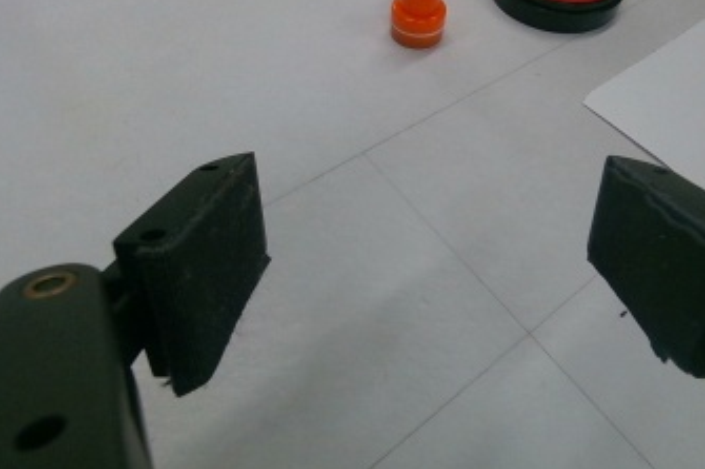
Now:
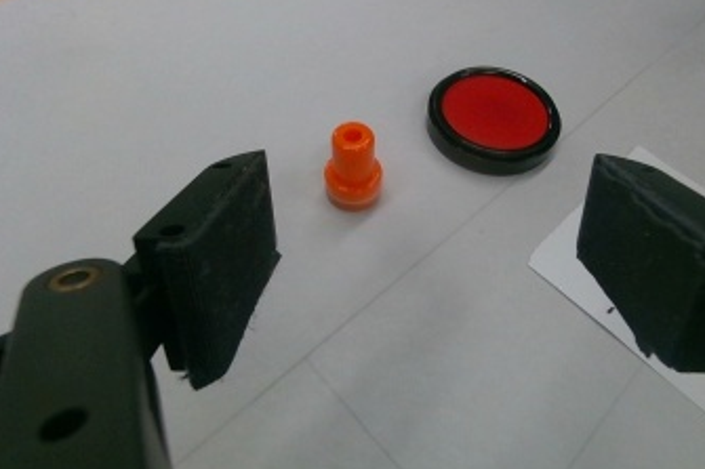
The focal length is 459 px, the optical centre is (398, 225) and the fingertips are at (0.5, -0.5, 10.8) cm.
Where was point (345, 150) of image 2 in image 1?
out of view
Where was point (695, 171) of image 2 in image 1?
out of view
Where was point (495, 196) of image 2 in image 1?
[554, 48]
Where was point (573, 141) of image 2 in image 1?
[638, 12]
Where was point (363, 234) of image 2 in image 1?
[423, 67]
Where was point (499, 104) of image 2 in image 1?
out of view
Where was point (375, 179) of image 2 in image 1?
[440, 16]
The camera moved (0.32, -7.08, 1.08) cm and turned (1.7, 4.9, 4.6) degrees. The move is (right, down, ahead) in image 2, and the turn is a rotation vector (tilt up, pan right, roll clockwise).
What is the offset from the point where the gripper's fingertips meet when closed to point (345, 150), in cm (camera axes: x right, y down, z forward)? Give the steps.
Same point in image 1: out of view, so can't triangulate
Estimated depth: about 18.3 cm
Right of the camera = (x - centre x) * depth / focal length = (345 - 398) * 18.3 / 459 = -2.1 cm
Down from the camera = (y - centre y) * depth / focal length = (150 - 225) * 18.3 / 459 = -3.0 cm
From the fingertips = (right, down, depth) - fingertips = (-2.1, -3.0, 18.3) - (0.5, -0.5, 10.8) = (-2.6, -2.5, 7.5) cm
Is that point where the fingertips would close? no
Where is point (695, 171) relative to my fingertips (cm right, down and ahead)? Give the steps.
Same point in image 1: out of view, so can't triangulate
Estimated depth: about 23.8 cm
Right of the camera: about 15.6 cm
Down from the camera: about -2.8 cm
From the fingertips = (right, down, depth) - fingertips = (15.6, -2.8, 23.8) - (0.5, -0.5, 10.8) = (15.1, -2.3, 13.0) cm
Is that point where the fingertips would close? no
